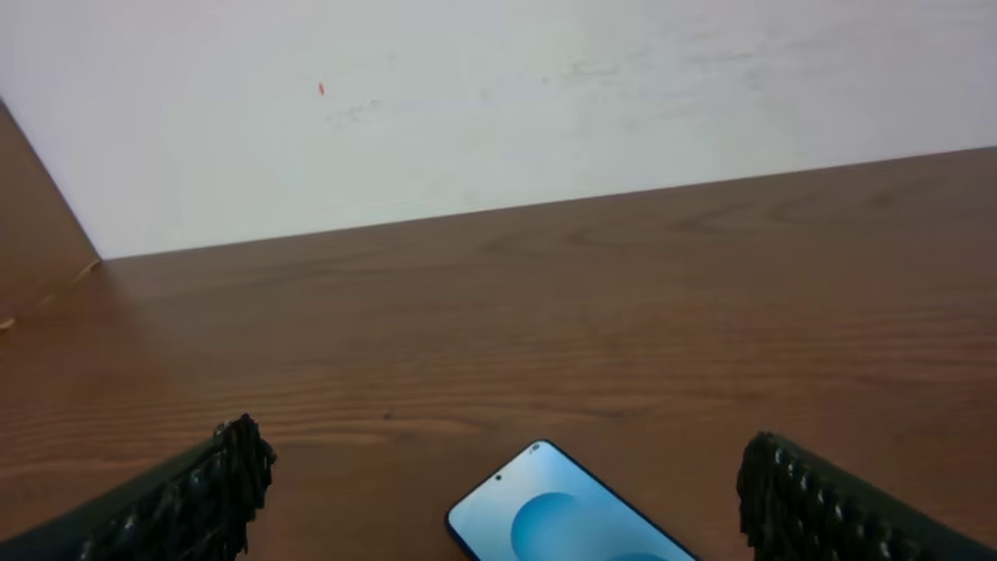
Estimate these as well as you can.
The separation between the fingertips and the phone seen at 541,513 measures 7.2 inches.
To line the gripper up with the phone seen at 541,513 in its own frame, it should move 0.8 inches to the right and 5.8 inches down.
